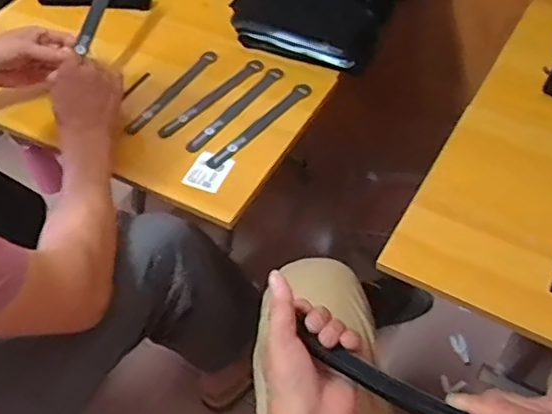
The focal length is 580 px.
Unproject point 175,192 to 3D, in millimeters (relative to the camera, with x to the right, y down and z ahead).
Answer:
(-128, -18, 742)

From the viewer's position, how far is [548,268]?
24.91 inches

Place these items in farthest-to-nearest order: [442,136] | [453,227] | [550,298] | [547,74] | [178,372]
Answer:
[442,136] → [178,372] → [547,74] → [453,227] → [550,298]

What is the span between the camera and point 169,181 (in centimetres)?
75.7

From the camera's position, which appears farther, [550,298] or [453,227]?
[453,227]

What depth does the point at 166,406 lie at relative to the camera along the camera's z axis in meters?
1.078

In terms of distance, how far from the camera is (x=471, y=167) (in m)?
0.735

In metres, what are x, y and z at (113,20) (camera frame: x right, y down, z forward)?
(-0.269, -0.310, 0.971)

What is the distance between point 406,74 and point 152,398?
0.818 m

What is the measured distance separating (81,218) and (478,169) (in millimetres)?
487

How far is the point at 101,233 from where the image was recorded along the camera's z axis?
646 millimetres

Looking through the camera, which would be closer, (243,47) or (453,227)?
(453,227)

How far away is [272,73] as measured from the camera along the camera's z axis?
87.4 centimetres

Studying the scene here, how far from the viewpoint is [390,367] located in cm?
115.8

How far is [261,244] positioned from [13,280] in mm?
1126

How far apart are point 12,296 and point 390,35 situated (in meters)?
0.876

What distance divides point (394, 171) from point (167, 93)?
70.1 cm

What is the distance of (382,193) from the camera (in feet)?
4.730

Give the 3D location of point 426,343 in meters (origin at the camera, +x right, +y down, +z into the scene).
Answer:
(0.299, 0.272, 1.131)

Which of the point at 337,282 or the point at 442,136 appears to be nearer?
the point at 337,282

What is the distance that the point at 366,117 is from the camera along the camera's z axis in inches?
51.88

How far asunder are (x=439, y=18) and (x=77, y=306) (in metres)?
0.840

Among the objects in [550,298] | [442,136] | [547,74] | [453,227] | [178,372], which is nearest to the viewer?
[550,298]
